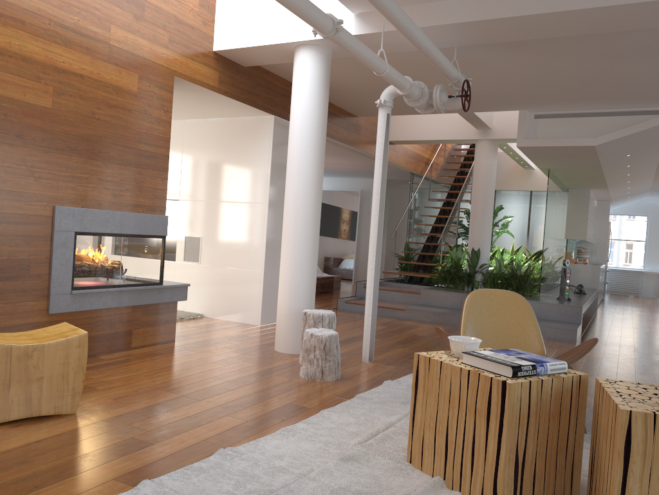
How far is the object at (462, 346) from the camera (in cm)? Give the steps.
Opposite edges: (448, 339), (482, 341)
Physical span ≈ 15.3 cm
Span in the image = √((482 − 448)² + (341 − 339)²) = 34 px
Focal length ≈ 570 px
Distance = focal length × physical span / span in the image = 570 × 15.3 / 34 = 256.5 cm
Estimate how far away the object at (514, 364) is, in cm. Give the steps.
Opposite edges: (463, 362), (566, 362)
Physical span ≈ 43.7 cm
Span in the image = 566 − 463 = 103 px
Distance = focal length × physical span / span in the image = 570 × 43.7 / 103 = 241.8 cm
